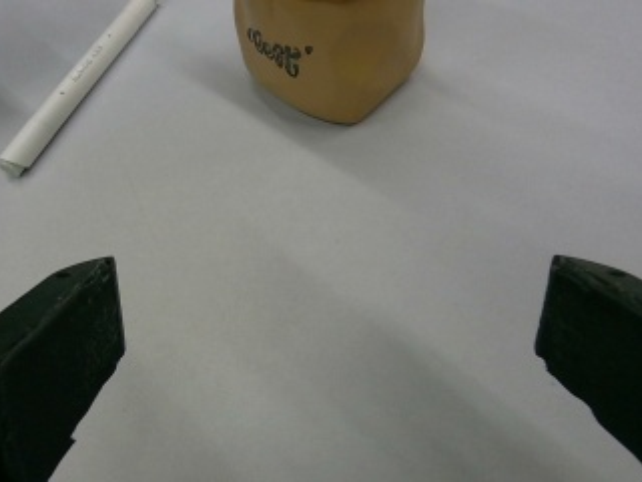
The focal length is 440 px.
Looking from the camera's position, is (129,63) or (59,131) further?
(129,63)

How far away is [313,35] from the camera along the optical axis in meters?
0.160

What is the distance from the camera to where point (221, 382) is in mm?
142

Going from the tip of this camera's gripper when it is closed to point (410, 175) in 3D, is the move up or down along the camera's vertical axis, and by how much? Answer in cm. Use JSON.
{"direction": "up", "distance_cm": 3.3}

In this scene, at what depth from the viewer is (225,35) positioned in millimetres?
243

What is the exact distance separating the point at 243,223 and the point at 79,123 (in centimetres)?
11.4

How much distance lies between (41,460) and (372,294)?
0.112 meters

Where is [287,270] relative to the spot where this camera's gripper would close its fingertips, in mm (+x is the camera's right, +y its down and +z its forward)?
(-13, 4, 49)

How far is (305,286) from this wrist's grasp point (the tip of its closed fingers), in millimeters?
47

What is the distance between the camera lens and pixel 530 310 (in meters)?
0.150

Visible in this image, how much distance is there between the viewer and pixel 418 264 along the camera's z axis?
0.161 meters

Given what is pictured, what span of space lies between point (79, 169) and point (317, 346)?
0.464 feet

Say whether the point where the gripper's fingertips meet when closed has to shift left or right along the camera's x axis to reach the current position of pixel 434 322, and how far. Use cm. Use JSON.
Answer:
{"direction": "right", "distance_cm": 3.7}

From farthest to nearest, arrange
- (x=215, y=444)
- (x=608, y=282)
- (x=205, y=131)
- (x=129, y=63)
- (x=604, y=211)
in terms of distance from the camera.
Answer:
(x=129, y=63) > (x=205, y=131) > (x=604, y=211) > (x=215, y=444) > (x=608, y=282)

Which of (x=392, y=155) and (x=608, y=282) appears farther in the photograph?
(x=392, y=155)

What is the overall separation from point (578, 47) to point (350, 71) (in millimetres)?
122

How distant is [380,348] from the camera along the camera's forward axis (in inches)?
5.72

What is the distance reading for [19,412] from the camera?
5.7 centimetres

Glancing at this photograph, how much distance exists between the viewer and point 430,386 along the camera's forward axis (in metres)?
0.138

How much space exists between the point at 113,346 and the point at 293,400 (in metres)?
0.070

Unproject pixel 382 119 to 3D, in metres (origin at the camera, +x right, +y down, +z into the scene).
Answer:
(0.027, -0.055, 0.200)

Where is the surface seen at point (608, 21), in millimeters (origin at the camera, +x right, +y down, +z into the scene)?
(141, -108, 224)

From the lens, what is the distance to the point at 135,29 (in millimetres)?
251

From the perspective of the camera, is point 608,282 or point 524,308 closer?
point 608,282

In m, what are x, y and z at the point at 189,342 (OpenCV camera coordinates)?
(-0.046, 0.036, 0.150)

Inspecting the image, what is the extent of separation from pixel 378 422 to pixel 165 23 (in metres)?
0.249

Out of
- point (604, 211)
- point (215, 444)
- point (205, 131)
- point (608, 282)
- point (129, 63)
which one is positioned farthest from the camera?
point (129, 63)
